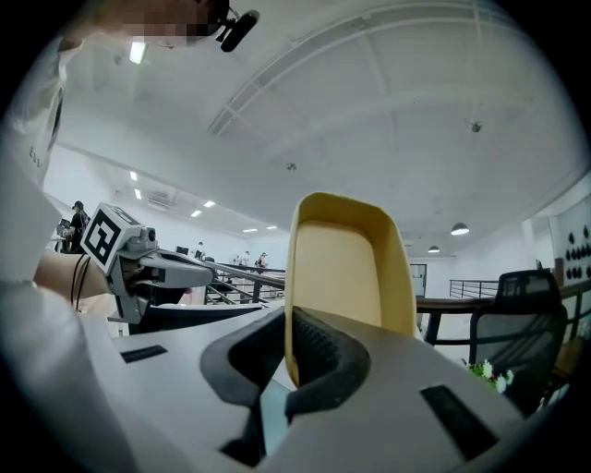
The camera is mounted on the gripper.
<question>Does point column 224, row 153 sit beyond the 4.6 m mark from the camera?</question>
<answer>no</answer>
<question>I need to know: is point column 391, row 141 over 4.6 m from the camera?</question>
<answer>no</answer>
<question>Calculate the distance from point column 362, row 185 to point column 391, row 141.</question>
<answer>Estimated: 1.41 m.</answer>
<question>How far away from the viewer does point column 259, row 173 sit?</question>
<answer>Approximately 2.96 m.</answer>
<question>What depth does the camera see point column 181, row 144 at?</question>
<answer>Point column 181, row 144 sits about 1.72 m away.</answer>
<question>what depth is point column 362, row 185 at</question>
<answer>That's 3.39 m.</answer>
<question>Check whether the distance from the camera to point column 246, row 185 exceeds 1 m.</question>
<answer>yes</answer>
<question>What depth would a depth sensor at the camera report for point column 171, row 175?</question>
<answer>Estimated at 1.70 m.</answer>
